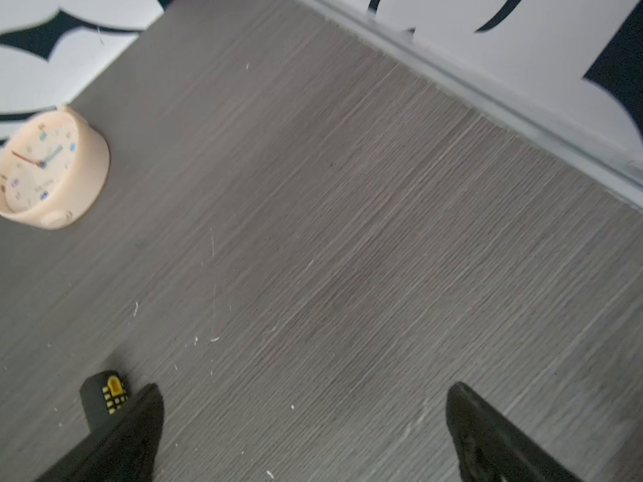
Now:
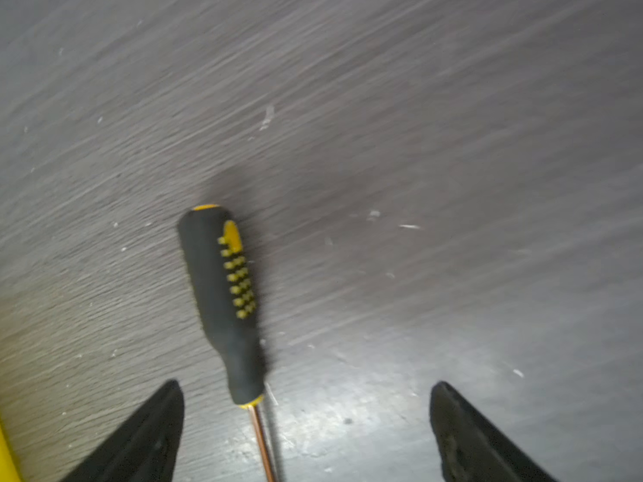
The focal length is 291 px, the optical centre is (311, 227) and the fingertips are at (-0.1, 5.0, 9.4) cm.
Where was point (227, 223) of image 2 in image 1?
[111, 378]
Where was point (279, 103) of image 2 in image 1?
[141, 299]
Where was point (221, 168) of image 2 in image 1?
[114, 347]
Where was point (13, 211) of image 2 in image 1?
out of view
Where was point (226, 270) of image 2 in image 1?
[108, 406]
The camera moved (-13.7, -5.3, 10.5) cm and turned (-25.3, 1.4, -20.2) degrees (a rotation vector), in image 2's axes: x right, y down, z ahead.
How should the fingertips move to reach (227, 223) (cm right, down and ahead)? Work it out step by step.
Same point in image 1: (111, 378)
Lens distortion: small
Corrected for the turn = (111, 378) rotated by (25.3, -1.4, 20.2) degrees = (98, 169)
Disparity in x = 98 - 227 = -129 px
Pixels from centre = 98 - 311 = -213 px
Depth = (focal length * move right - pixels from centre * move ahead) / disparity = (291 * (-13.7) - (-213) * 10.5) / (-129) = (-3986.7 - (-2236.5)) / (-129) = -1750.2 / (-129) = 13.6 cm
Right of the camera = (x - centre x) * depth / focal length = (227 - 311) * 13.6 / 291 = -3.9 cm
Down from the camera = (y - centre y) * depth / focal length = (223 - 227) * 13.6 / 291 = -0.2 cm
Offset = (right, down, depth) - fingertips = (-3.9, -0.2, 13.6) - (-0.1, 5.0, 9.4) = (-3.8, -5.2, 4.2) cm
Between the fingers? no
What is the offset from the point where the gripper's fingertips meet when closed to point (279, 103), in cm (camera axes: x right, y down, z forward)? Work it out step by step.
Same point in image 1: (141, 299)
Lens distortion: small
Corrected for the turn = (141, 299) rotated by (25.3, -1.4, 20.2) degrees = (133, 103)
Disparity in x = 133 - 279 = -146 px
Pixels from centre = 133 - 311 = -178 px
Depth = (focal length * move right - pixels from centre * move ahead) / disparity = (291 * (-13.7) - (-178) * 10.5) / (-146) = (-3986.7 - (-1869)) / (-146) = -2117.7 / (-146) = 14.5 cm
Right of the camera ~ -1.6 cm
Down from the camera ~ -5.8 cm
Offset = (right, down, depth) - fingertips = (-1.6, -5.8, 14.5) - (-0.1, 5.0, 9.4) = (-1.5, -10.8, 5.1) cm
Between the fingers? no
